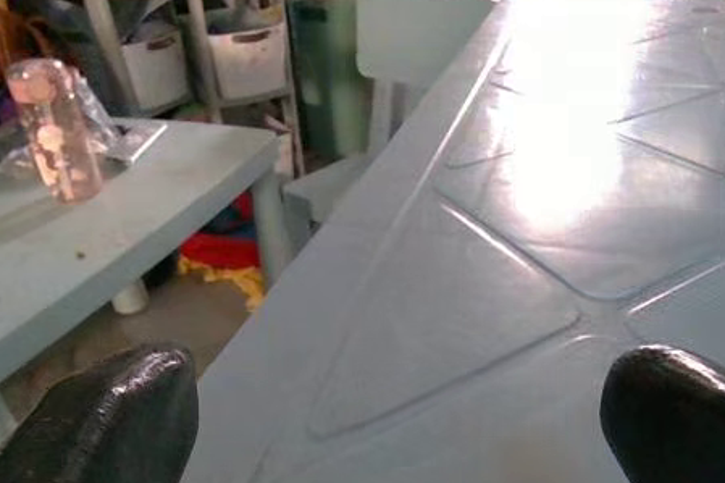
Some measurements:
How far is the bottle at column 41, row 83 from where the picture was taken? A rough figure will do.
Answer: 88 centimeters, roughly.
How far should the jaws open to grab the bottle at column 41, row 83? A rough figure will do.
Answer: Something like 8 centimeters.
